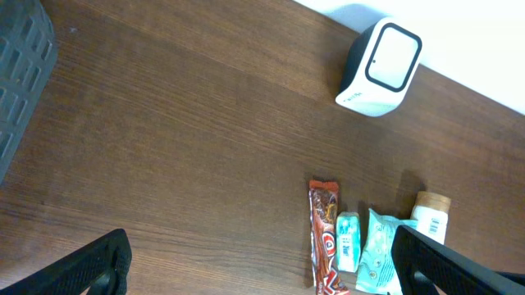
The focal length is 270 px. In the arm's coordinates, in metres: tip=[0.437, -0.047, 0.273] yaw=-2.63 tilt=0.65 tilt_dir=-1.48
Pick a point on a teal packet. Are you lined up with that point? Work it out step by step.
Teal packet: pixel (347, 228)
Where the gripper would land if lowered straight down: (201, 197)
Gap right in the image ~ 0.206 m
Gap up in the image ~ -0.044 m
Image right, in the arm's axes = (cos(yaw), sin(yaw)) = (cos(-2.63), sin(-2.63)) = (-0.872, -0.490)
Image up, in the arm's axes = (-sin(yaw), cos(yaw)) = (0.490, -0.872)
Move = gap right * image right + gap up * image up = 0.206 * (-0.872, -0.490) + (-0.044) * (0.490, -0.872) = (-0.201, -0.063) m
New position = tip + move = (0.437, -0.047) + (-0.201, -0.063) = (0.236, -0.110) m
Distance to move = sqrt((-0.201)**2 + (-0.063)**2) = 0.211 m
Lined up (within 0.02 m)? 0.211 >= 0.02, so no
